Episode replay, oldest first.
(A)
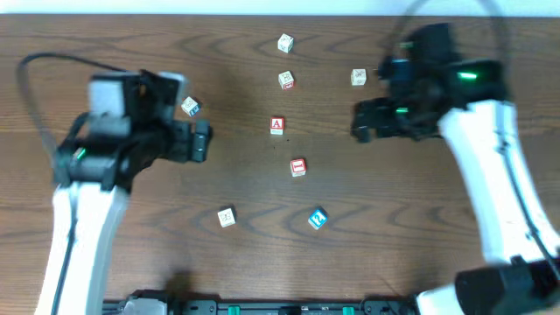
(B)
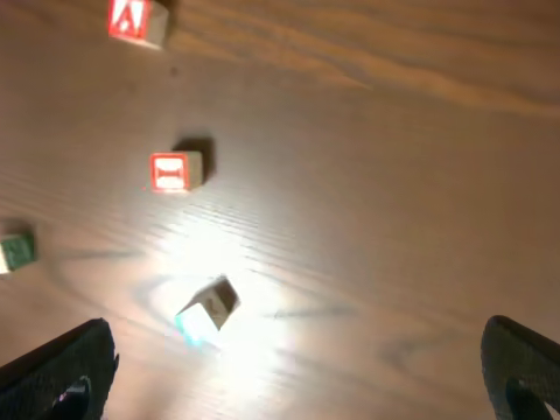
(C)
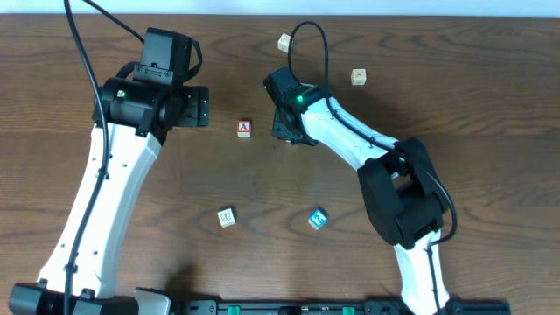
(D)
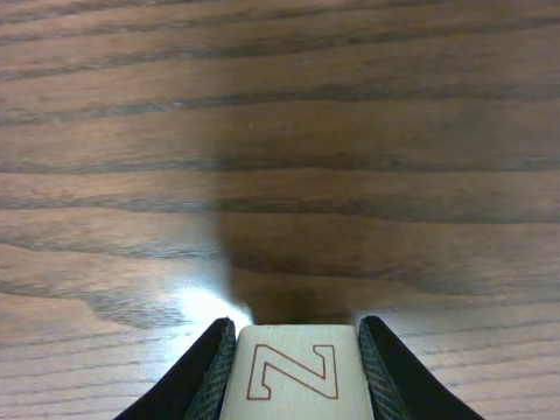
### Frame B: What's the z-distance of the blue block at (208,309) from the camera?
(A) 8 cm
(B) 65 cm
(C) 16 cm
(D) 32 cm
D

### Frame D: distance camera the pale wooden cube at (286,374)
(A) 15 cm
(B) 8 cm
B

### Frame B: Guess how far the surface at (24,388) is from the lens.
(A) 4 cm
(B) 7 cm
B

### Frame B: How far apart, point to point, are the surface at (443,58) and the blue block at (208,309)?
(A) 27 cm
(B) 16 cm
A

